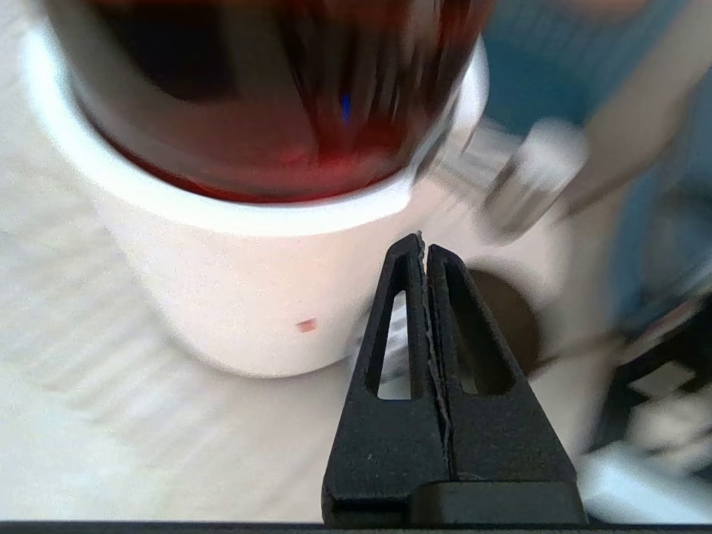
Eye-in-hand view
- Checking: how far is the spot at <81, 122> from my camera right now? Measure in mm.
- 192mm
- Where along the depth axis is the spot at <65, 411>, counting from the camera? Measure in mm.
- 372mm
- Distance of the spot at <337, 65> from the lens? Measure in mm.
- 149mm
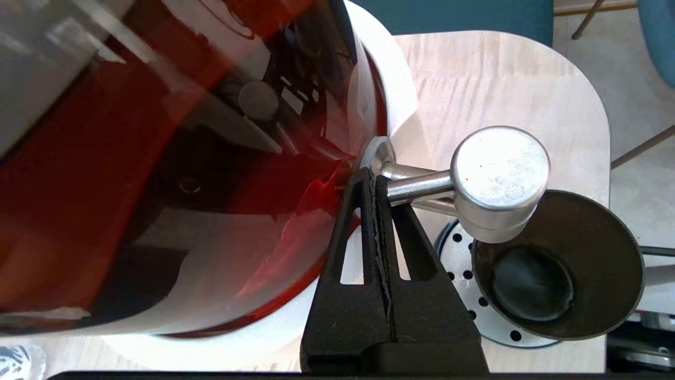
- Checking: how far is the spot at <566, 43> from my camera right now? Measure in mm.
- 1136mm
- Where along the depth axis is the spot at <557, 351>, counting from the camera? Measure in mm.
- 290mm
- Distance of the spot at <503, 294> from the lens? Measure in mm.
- 267mm
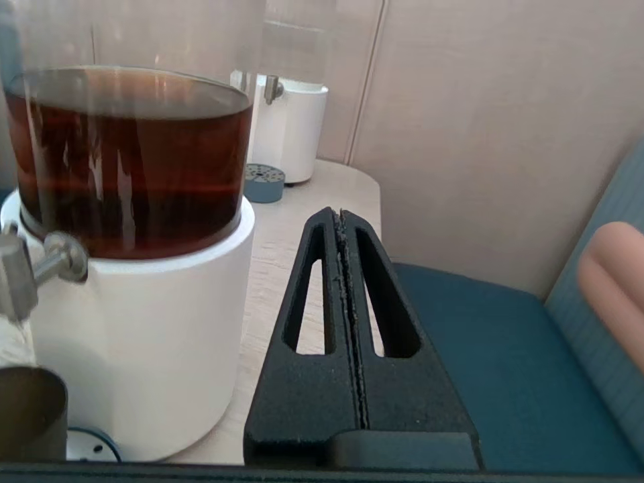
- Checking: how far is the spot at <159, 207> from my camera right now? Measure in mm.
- 292mm
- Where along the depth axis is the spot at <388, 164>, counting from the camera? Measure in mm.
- 1300mm
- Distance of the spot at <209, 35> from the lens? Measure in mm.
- 258mm
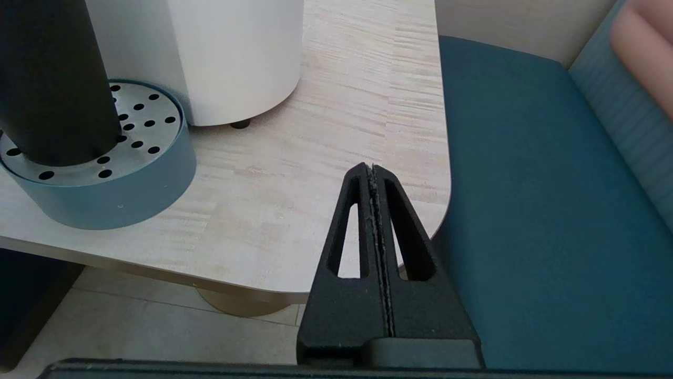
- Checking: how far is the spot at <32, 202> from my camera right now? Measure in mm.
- 258mm
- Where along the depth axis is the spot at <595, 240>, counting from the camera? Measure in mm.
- 688mm
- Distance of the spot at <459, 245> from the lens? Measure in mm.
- 643mm
